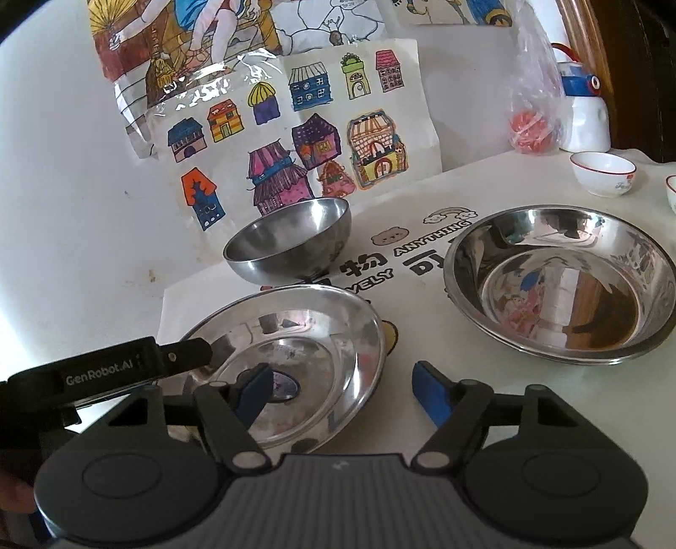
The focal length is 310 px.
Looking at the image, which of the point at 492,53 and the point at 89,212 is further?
the point at 492,53

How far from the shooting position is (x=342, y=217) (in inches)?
10.33

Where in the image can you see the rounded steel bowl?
[292,243]

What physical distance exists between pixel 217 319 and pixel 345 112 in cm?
32.4

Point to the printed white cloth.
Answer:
(423, 338)

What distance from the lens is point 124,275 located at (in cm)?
37.7

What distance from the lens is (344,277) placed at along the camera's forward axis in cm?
28.1

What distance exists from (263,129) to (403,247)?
0.23 m

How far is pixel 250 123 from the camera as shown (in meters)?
0.34

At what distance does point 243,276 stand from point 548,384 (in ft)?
0.81

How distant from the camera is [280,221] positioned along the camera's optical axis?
33.4cm

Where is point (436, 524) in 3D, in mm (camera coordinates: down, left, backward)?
(37, -15, -38)

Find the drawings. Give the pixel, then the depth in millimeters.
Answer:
(296,135), 365 millimeters

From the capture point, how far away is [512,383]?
0.14 metres

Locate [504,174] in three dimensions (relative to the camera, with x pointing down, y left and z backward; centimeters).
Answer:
(-16.6, -22.9, -37.3)

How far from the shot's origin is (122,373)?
11.9 centimetres

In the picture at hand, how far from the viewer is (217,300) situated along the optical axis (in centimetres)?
32.5

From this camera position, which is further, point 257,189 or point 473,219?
point 257,189

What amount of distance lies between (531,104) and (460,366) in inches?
17.89

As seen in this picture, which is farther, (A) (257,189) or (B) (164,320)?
(A) (257,189)
